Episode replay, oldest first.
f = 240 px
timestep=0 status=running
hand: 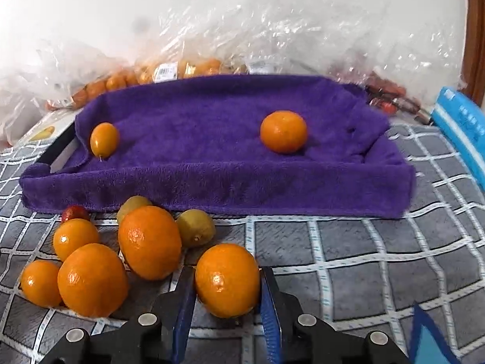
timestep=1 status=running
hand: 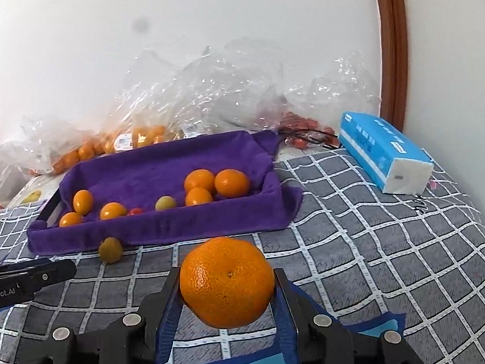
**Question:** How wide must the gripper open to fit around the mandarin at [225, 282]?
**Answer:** Roughly 4.0 cm

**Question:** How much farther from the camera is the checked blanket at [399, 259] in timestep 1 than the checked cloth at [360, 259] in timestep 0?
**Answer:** 5.7 cm

